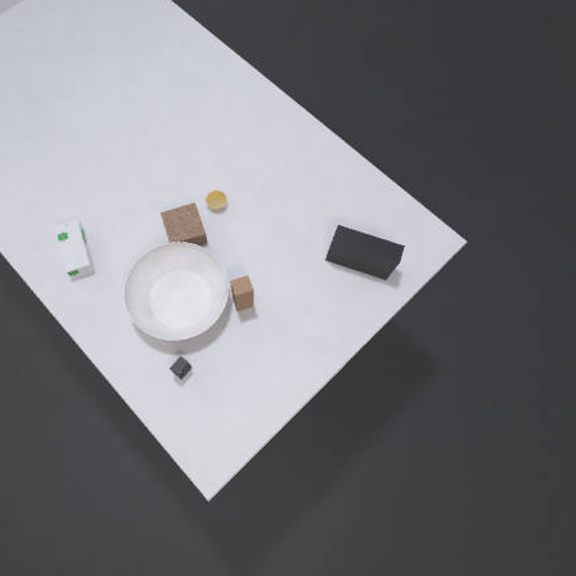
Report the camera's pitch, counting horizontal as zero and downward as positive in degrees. 69°
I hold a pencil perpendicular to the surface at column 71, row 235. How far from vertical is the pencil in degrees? 0°
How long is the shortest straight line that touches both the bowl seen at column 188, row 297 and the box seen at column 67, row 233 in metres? 0.10 metres
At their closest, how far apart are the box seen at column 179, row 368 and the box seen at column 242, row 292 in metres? 0.16 metres
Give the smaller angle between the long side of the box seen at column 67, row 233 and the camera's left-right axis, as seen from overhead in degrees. 69°
